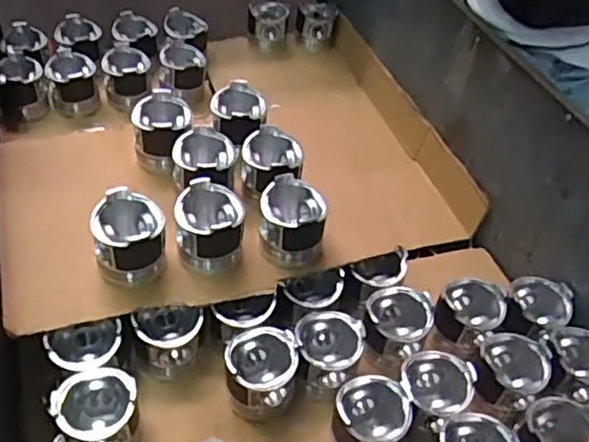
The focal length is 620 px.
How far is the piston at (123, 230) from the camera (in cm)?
74.3
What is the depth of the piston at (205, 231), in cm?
77.3
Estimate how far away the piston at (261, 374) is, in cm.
73.7
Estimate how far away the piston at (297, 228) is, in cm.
78.7
